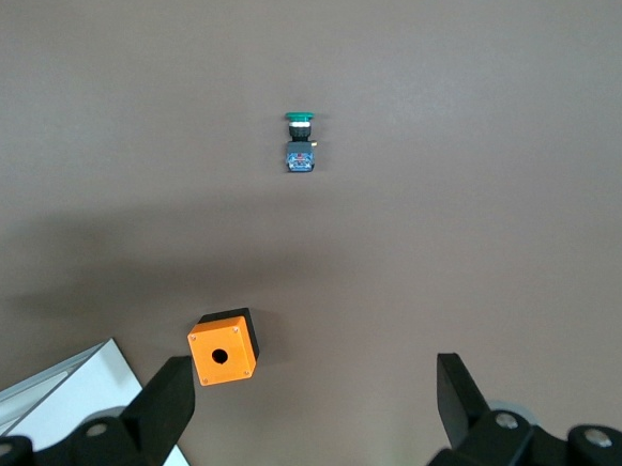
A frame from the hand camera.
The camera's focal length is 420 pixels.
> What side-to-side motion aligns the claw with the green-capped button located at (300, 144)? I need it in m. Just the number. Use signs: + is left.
+0.042
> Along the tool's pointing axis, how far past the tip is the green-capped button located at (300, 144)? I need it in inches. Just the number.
15.8
